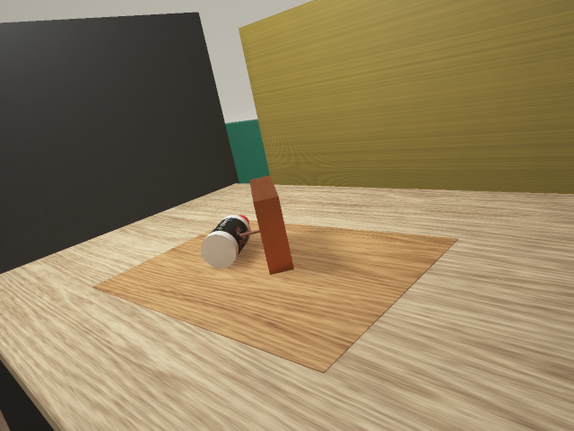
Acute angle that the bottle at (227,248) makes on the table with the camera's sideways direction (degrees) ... 80 deg
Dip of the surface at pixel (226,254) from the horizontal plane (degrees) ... 90 deg
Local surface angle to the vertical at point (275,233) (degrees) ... 0 deg
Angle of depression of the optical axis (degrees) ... 17 deg
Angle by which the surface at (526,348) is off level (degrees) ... 0 deg
